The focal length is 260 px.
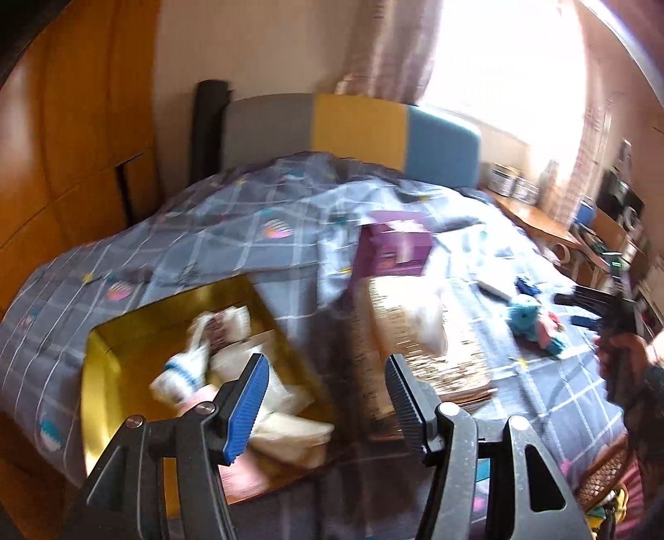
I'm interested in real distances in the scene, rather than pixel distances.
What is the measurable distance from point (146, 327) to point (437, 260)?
0.575 m

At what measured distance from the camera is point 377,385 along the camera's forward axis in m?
0.204

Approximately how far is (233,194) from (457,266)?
0.612 metres

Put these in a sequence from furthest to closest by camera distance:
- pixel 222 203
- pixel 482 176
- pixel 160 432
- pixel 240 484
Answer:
pixel 482 176 → pixel 222 203 → pixel 240 484 → pixel 160 432

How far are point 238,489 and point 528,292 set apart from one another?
25.57 inches

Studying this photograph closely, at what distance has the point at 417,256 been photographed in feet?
1.113

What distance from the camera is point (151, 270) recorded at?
40.5 cm

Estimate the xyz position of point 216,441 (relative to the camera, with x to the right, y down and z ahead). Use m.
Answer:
(-0.034, 0.046, 0.063)

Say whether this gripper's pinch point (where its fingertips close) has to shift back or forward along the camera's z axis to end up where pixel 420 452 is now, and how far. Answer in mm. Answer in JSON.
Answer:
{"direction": "back", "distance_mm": 66}

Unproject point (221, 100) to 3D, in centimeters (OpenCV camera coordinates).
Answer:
(-47.0, -84.9, 83.9)

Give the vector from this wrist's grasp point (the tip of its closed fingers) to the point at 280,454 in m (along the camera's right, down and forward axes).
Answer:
(-0.039, 0.107, 0.055)

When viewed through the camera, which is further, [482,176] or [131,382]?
[482,176]

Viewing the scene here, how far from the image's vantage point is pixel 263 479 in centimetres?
17.5

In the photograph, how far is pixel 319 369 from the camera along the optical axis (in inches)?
11.88

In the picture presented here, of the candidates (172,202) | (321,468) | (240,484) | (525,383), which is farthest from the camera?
(172,202)

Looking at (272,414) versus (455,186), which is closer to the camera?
(272,414)

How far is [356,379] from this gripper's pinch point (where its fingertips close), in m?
0.147

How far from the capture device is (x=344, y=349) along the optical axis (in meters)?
0.333

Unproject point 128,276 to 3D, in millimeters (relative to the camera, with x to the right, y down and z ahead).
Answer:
(-399, -26, 399)

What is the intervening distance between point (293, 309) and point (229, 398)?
0.297 metres

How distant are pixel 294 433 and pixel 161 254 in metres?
0.434

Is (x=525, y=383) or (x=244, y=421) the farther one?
(x=525, y=383)

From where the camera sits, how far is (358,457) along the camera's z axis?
0.728 ft

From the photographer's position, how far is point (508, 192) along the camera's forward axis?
114.0cm

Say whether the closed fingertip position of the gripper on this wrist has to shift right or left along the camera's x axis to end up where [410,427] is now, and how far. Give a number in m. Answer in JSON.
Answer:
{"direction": "right", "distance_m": 0.030}

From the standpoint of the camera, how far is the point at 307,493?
0.621 ft

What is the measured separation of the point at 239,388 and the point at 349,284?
0.328 metres
